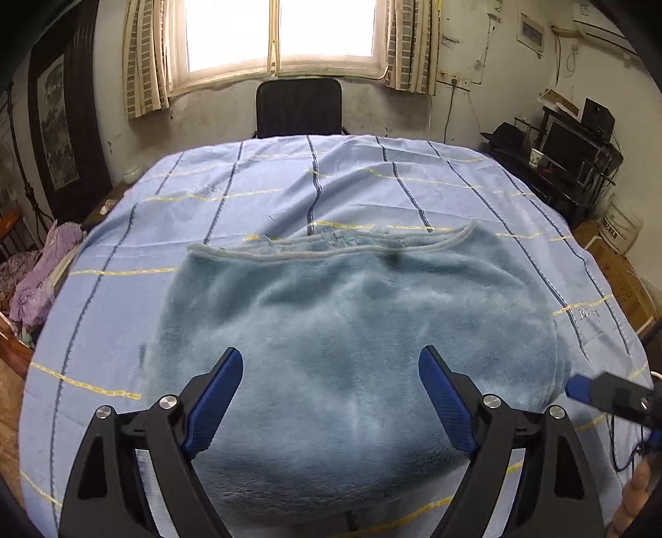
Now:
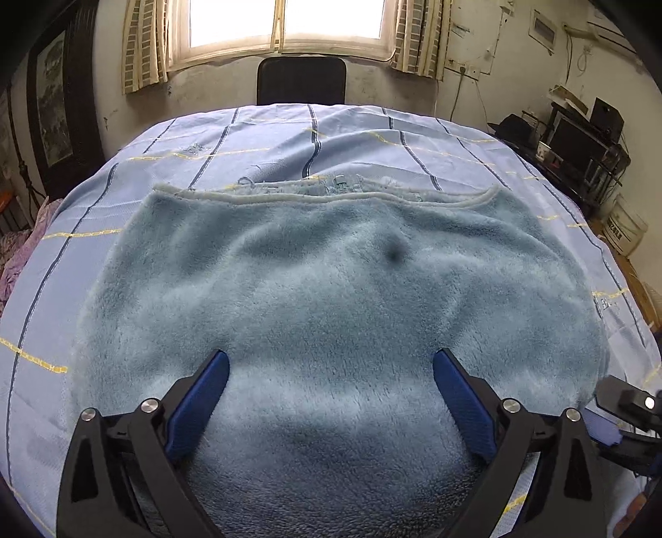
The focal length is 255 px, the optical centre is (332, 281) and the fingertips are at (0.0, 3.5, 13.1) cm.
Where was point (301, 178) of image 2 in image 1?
[306, 223]
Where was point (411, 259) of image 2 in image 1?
[393, 298]
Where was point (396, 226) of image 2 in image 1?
[382, 273]
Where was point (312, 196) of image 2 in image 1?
[317, 252]
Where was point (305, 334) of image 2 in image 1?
[320, 359]
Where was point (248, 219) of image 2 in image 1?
[271, 274]
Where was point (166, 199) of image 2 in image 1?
[203, 258]
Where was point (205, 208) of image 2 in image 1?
[235, 265]
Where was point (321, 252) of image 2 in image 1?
[327, 298]
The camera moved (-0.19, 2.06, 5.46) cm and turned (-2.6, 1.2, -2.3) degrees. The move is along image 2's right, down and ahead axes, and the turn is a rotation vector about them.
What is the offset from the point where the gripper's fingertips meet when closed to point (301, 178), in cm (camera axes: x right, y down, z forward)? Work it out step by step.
In image 1: (306, 223)
Lens distortion: too large to triangulate
Depth ≈ 25.3 cm
Right of the camera ≈ -3.3 cm
Down from the camera ≈ -11.0 cm
From the fingertips = (right, down, depth) − fingertips = (-3.3, -11.0, 25.3) − (0.0, 3.5, 13.1) = (-3.3, -14.5, 12.2) cm
Would the fingertips close on that exact spot? no
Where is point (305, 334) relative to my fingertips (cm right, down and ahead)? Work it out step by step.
In image 1: (320, 359)
Lens distortion: too large to triangulate
Depth ≈ 10.7 cm
Right of the camera = (x − centre x) × depth ÷ focal length = (305 − 332) × 10.7 ÷ 255 = -1.1 cm
Down from the camera = (y − centre y) × depth ÷ focal length = (334 − 281) × 10.7 ÷ 255 = 2.2 cm
From the fingertips = (right, down, depth) − fingertips = (-1.1, 2.2, 10.7) − (0.0, 3.5, 13.1) = (-1.1, -1.3, -2.4) cm
Would the fingertips close on that exact spot? no
